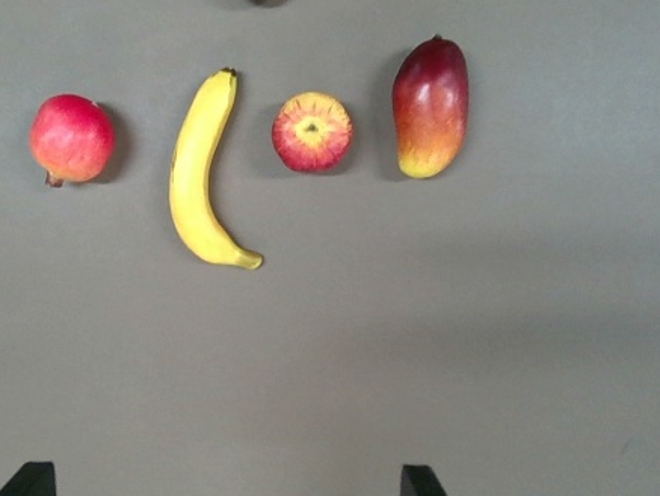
[request] is the apple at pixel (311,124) more than 3 centimeters across
(Y/N)
[reply] Y
[request] So if the apple at pixel (311,124) were to go to where the banana at pixel (201,230) is, what's that move in the camera's left/right, up/down and forward/back?
[reply] left 10.2 centimeters, then down 8.8 centimeters, then forward 5.3 centimeters
